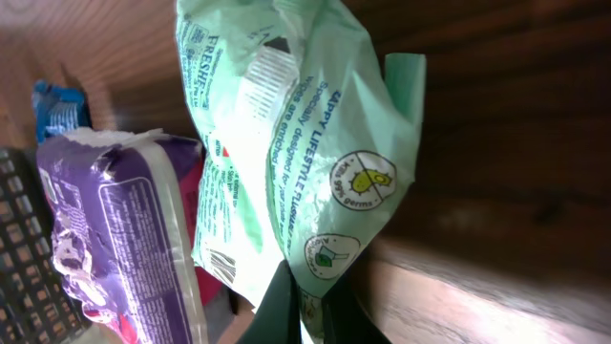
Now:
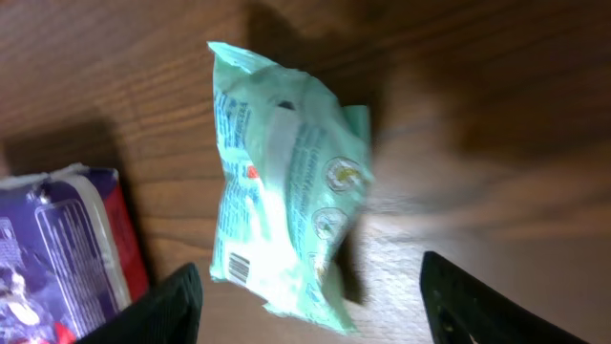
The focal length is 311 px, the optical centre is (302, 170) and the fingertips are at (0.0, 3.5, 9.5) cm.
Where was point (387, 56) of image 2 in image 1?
out of view
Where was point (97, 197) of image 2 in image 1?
[172, 175]
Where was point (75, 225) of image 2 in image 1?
[142, 210]
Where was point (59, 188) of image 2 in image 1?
[129, 159]
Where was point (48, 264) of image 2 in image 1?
[111, 251]
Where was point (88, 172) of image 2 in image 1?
[168, 141]
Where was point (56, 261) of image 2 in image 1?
[119, 251]
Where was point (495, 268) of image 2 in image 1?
out of view
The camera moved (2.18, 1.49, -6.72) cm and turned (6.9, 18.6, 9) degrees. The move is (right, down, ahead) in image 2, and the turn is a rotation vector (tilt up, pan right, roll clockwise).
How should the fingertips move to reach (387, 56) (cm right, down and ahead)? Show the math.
Same point in image 1: out of view, so can't triangulate
Estimated depth ~ 12.0 cm
Right of the camera = (x - centre x) * depth / focal length = (387 - 302) * 12.0 / 311 = 3.3 cm
Down from the camera = (y - centre y) * depth / focal length = (56 - 170) * 12.0 / 311 = -4.4 cm
From the fingertips = (right, down, depth) - fingertips = (3.3, -4.4, 12.0) - (0.0, 3.5, 9.5) = (3.3, -7.9, 2.5) cm
Is that point where the fingertips would close? no
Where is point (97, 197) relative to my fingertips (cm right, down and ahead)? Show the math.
Same point in image 1: (172, 175)
Lens distortion: small
Without the rotation = (172, 175) rotated by (-6.9, -18.6, -9) degrees = (32, 253)
Disparity in x = 32 - 97 = -65 px
Pixels from centre = 32 - 302 = -270 px
Depth = (focal length * move right - pixels from centre * move ahead) / disparity = (311 * 2.18 - (-270) * (-6.72)) / (-65) = (677.98 - 1814.4) / (-65) = -1136.42 / (-65) = 17.5 cm
Right of the camera = (x - centre x) * depth / focal length = (97 - 302) * 17.5 / 311 = -11.5 cm
Down from the camera = (y - centre y) * depth / focal length = (197 - 170) * 17.5 / 311 = 1.5 cm
From the fingertips = (right, down, depth) - fingertips = (-11.5, 1.5, 17.5) - (0.0, 3.5, 9.5) = (-11.5, -2.0, 8.0) cm
Is that point where the fingertips would close? no
